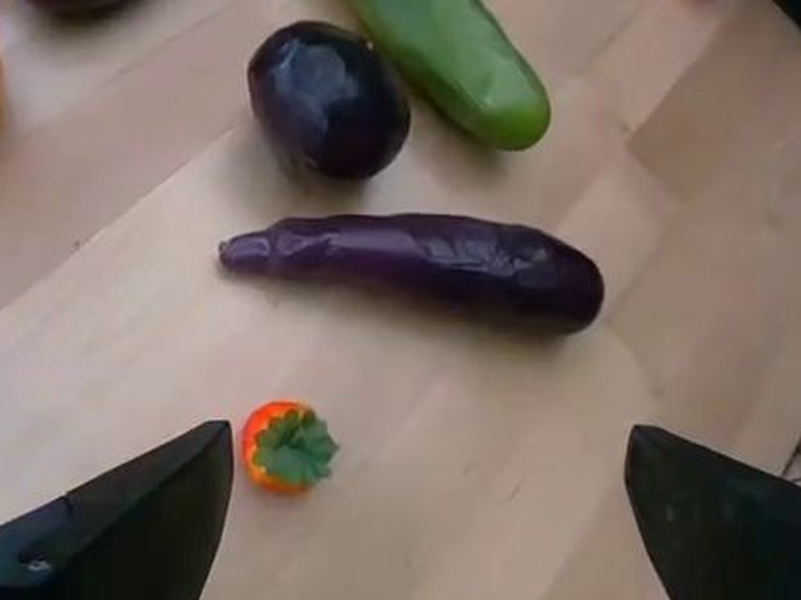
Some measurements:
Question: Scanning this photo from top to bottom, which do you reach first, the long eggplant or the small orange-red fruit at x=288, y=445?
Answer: the long eggplant

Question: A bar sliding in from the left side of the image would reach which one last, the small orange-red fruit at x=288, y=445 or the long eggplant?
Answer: the long eggplant

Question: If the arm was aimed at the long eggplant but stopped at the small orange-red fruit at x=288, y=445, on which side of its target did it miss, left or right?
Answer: left

